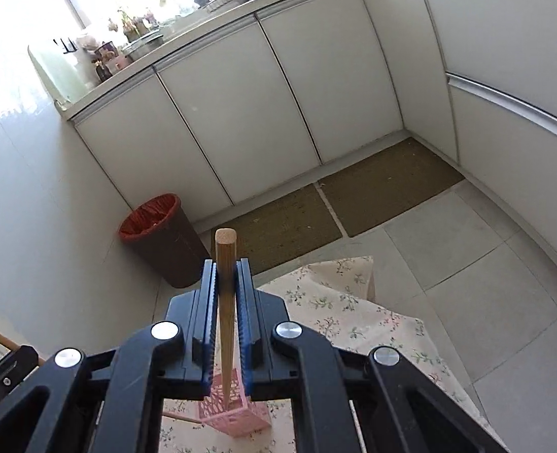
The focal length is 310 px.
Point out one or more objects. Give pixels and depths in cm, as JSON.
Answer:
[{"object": "pink holder", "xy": [235, 414], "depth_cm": 36.7}]

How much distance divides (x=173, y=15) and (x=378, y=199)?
1.362 metres

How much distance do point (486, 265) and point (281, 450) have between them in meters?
0.701

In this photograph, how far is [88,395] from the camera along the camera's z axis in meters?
0.063

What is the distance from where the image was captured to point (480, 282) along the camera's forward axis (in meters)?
0.710

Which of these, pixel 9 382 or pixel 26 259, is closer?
pixel 9 382

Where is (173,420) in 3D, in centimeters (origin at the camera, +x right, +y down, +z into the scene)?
(-17.4, 36.4, 47.3)

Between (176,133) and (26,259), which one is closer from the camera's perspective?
(26,259)

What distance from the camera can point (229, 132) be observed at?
1126 millimetres

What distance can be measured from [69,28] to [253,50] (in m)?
1.069

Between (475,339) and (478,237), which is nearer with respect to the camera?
(475,339)

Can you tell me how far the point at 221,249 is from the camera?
11.7cm

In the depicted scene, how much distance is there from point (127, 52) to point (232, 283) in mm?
1580

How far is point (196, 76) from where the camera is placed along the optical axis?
3.211 feet

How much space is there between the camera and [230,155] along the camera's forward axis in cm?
118.4

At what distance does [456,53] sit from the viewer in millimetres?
634

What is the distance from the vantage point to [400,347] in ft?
1.460

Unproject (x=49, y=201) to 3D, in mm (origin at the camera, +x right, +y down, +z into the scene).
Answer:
(-683, -59, 756)
